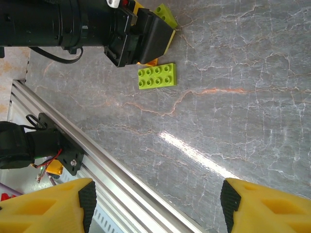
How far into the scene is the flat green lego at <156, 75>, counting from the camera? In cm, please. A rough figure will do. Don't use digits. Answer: Twenty-eight centimetres.
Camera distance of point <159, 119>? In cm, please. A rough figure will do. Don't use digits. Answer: Thirty centimetres.
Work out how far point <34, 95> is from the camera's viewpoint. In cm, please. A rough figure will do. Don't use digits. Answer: Fifty-three centimetres.
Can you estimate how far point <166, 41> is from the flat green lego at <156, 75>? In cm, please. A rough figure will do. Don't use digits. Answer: Five centimetres.
